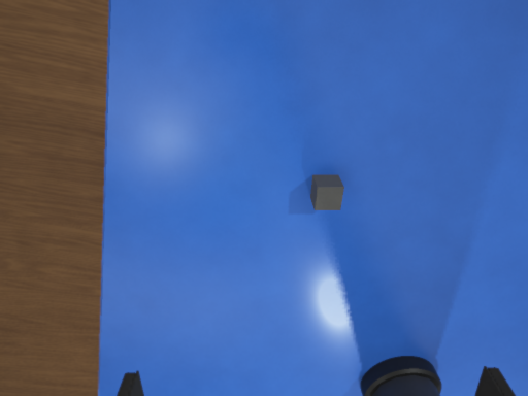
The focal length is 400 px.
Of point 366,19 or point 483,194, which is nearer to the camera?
point 366,19

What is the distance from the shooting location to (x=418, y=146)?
12.61 inches

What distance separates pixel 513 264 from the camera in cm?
39.2

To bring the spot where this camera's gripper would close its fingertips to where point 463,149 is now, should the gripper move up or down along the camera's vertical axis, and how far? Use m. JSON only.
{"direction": "up", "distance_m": 0.092}

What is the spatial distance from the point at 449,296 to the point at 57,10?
1.181 m

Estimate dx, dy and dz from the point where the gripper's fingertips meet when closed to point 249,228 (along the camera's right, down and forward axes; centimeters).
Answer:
(-2.6, -2.7, 24.0)

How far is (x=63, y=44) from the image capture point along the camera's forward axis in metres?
1.131

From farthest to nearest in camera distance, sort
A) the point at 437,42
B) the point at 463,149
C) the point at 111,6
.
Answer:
the point at 463,149
the point at 437,42
the point at 111,6

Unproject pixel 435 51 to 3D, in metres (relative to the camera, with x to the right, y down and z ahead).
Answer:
(0.121, -0.104, 0.283)

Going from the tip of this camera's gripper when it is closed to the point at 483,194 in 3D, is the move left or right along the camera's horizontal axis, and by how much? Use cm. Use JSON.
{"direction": "right", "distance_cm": 17.9}

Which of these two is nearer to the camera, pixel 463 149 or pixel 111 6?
pixel 111 6

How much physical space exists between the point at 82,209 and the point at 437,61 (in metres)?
1.360

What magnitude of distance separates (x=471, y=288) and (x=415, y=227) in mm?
107

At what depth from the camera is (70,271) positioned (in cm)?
154.1

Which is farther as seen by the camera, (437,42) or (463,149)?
(463,149)

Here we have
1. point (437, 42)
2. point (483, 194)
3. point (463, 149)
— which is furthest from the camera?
point (483, 194)

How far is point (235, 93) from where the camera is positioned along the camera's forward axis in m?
0.289

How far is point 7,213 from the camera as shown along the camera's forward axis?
1395mm

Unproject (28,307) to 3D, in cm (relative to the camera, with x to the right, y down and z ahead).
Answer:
(-95.4, 44.5, 162.1)

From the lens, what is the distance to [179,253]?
35.9 cm

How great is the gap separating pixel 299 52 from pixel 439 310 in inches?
12.01

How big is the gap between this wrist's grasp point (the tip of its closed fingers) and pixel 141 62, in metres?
0.240

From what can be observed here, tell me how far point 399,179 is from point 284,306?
0.557 feet

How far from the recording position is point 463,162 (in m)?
0.330

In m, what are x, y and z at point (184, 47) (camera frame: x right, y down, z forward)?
(-0.053, -0.102, 0.271)

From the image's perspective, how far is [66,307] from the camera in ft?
5.361

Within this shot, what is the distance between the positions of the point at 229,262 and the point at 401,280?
17.0 cm
